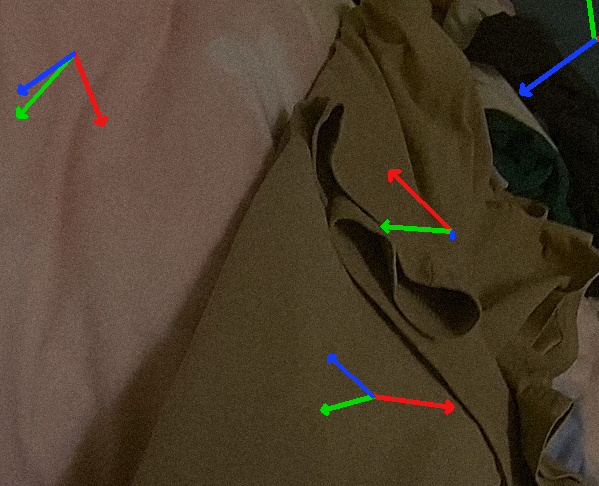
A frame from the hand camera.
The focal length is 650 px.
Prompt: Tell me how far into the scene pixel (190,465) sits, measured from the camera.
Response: 13.8 centimetres.

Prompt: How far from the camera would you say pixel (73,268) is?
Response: 16.2 centimetres.

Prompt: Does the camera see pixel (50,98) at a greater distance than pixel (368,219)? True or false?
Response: False.

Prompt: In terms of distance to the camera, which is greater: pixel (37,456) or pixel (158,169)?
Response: Pixel (158,169).

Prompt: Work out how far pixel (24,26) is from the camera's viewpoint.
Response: 18.0 centimetres.

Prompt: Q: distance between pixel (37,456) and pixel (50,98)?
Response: 10.4 centimetres.

